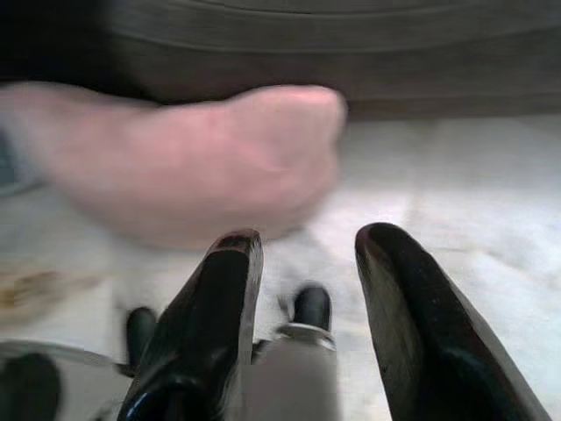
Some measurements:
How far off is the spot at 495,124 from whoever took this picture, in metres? Close to 0.782 m.
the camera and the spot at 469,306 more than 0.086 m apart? Nope.
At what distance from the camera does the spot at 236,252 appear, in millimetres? About 77 mm from the camera.
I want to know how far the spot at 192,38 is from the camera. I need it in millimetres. Estimated at 342 mm.
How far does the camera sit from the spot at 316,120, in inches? The camera is 16.2 in from the spot at 316,120.
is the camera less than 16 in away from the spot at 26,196 Nope.
